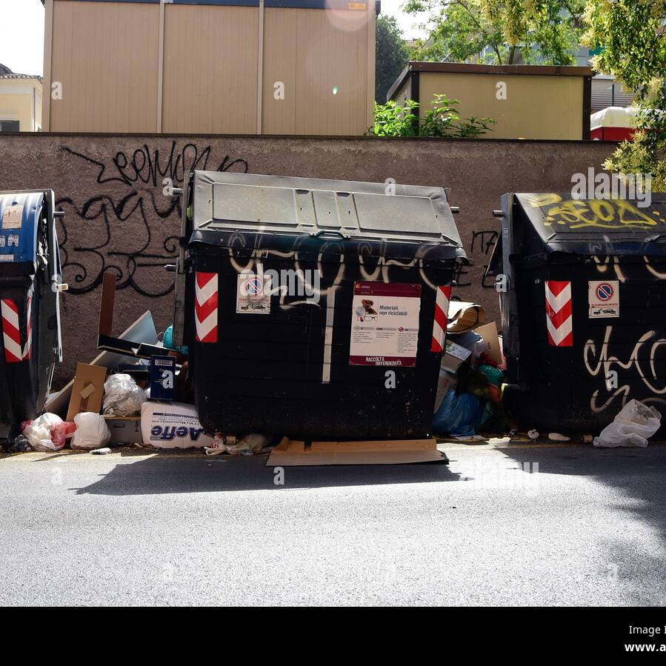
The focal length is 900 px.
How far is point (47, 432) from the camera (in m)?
6.85
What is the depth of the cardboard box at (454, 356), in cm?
741.4
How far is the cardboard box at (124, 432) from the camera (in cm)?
712.9
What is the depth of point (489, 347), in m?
7.96
